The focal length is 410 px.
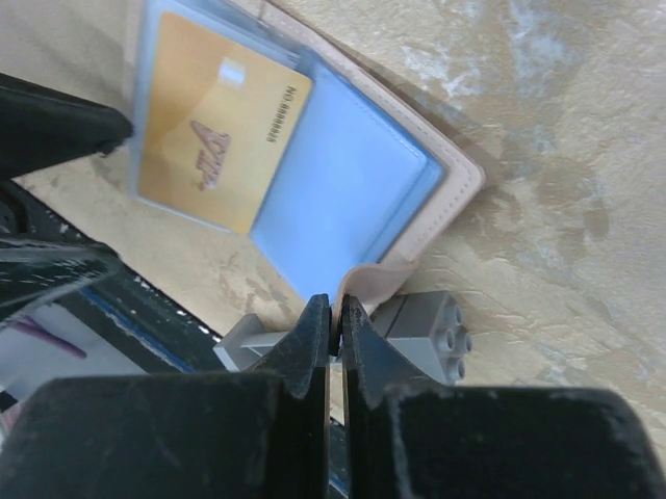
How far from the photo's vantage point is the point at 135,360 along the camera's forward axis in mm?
353

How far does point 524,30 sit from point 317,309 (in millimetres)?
103

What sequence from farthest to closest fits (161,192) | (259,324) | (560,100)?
(259,324) → (161,192) → (560,100)

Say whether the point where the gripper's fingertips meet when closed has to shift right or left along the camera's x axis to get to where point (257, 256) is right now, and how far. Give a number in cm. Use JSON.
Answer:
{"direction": "left", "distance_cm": 4.4}

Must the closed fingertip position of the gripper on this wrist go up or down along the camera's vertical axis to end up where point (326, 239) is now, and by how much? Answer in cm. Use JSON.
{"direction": "up", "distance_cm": 2.5}

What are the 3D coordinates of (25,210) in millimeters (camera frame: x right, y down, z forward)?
(-241, -35, 309)

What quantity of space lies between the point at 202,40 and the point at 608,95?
0.132 m

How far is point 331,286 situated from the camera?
18.1 centimetres

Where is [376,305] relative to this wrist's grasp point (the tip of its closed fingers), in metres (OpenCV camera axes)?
(0.016, 0.003, 0.025)

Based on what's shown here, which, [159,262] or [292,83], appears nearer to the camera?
[292,83]

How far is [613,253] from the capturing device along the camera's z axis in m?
0.141

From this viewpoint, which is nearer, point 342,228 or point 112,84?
point 342,228

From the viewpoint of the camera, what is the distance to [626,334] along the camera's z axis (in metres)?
0.154

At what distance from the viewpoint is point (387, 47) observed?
0.454 feet

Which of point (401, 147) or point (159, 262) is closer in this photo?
point (401, 147)

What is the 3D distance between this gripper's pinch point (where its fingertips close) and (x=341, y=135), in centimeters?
6.2

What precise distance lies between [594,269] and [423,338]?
67 mm

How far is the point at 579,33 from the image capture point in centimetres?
11.4

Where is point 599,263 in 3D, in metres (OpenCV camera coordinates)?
(0.092, 0.003, 0.145)

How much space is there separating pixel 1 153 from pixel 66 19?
82 mm

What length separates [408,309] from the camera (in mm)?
178

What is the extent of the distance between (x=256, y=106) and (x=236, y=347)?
14.0 centimetres

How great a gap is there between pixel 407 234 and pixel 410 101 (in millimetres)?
48

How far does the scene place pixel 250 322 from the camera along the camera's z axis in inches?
9.76

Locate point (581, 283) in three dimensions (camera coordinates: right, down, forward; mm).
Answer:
(90, 10, 152)

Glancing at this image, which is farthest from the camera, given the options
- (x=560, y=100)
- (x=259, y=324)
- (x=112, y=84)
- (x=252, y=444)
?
(x=259, y=324)

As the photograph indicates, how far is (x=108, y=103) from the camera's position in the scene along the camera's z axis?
212mm
